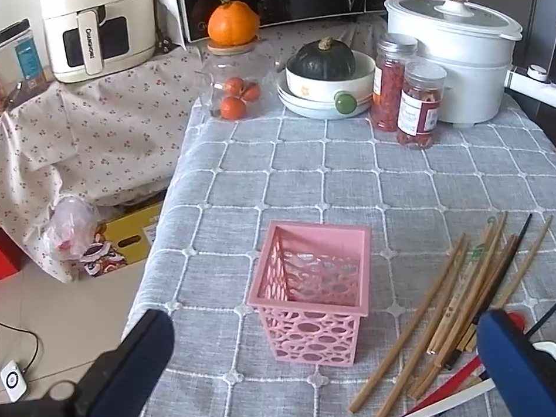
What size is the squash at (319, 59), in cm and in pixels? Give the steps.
Physical size ~ 10.2 cm
Endpoints: (291, 59), (355, 59)
Size in the image = 355 - 291 = 64 px
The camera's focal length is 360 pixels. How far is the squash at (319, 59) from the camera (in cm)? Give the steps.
Depth = focal length * physical size / size in the image = 360 * 10.2 / 64 = 57.4 cm
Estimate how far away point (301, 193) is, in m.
0.44
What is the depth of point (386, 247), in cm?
38.2
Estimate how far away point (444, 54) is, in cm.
46.8
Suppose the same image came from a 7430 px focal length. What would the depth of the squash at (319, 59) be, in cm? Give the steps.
Depth = focal length * physical size / size in the image = 7430 * 10.2 / 64 = 1184.2 cm
